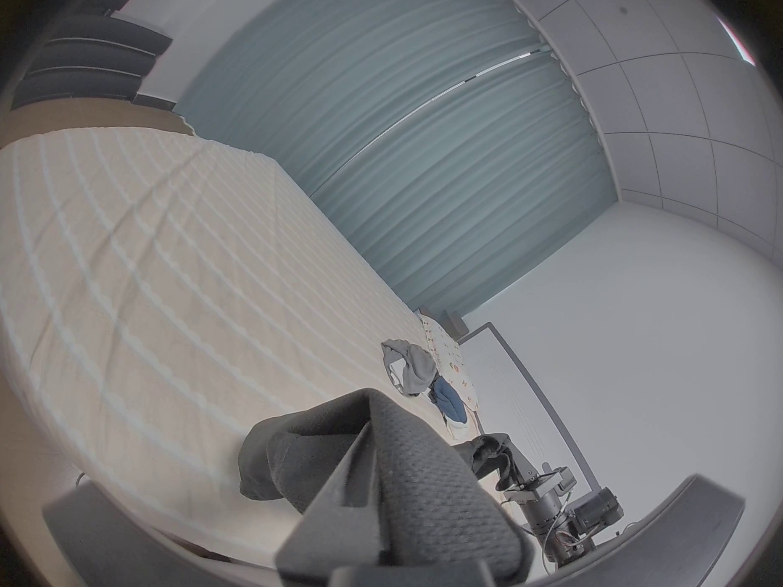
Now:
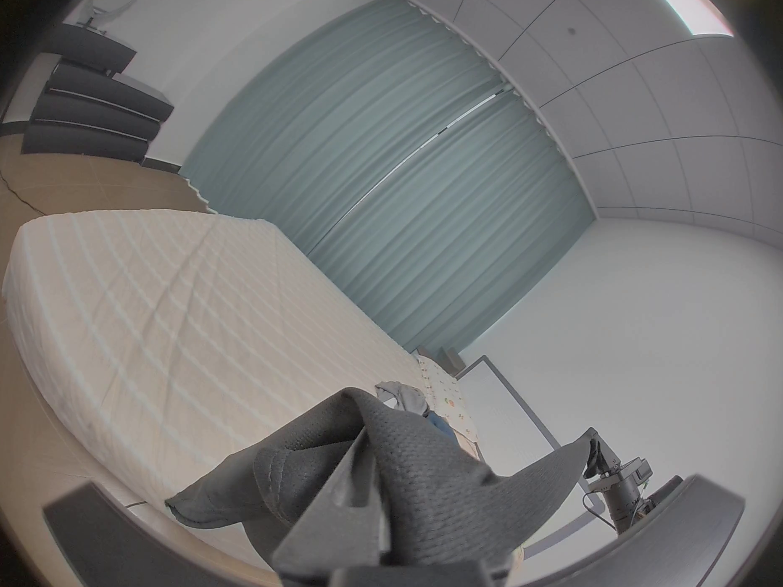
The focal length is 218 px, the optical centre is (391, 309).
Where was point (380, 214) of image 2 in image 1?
[393, 158]
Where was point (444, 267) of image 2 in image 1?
[457, 224]
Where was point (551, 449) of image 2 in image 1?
[551, 422]
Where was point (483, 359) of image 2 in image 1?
[487, 326]
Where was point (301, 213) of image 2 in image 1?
[305, 152]
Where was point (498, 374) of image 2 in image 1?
[503, 343]
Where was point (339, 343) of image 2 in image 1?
[343, 293]
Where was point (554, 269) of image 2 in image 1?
[569, 244]
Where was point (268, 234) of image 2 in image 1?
[267, 168]
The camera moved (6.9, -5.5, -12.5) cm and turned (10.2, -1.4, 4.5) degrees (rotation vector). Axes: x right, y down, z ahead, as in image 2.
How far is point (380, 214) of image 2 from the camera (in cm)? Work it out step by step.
Match in image 1: (393, 158)
Lens distortion: too large to triangulate
Depth ~ 168.3 cm
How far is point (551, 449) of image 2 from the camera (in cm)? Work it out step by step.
Match in image 1: (551, 422)
Lens distortion: too large to triangulate
Depth ~ 89.5 cm
